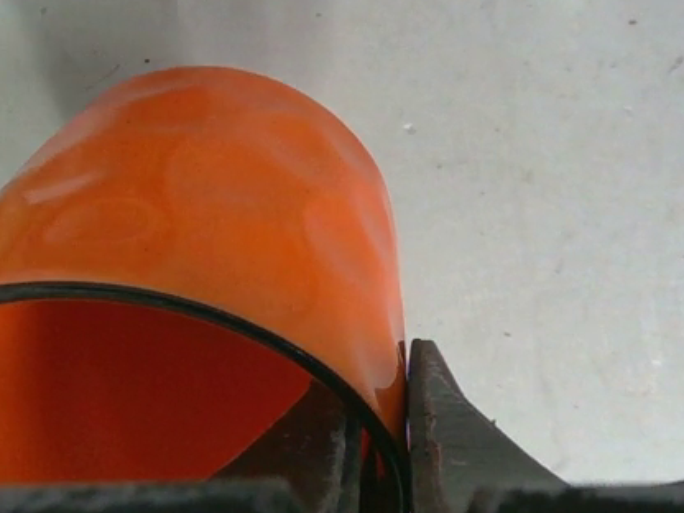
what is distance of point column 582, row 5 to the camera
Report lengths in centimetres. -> Estimated at 20.4 centimetres.
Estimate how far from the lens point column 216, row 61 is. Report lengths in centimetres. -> 21.3 centimetres or so.
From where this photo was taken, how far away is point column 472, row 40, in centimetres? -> Looks like 20.9 centimetres.
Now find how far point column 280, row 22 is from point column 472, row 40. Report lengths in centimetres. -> My estimate is 5.7 centimetres.
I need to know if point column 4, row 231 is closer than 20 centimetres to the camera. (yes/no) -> yes
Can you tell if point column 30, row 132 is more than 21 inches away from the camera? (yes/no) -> no
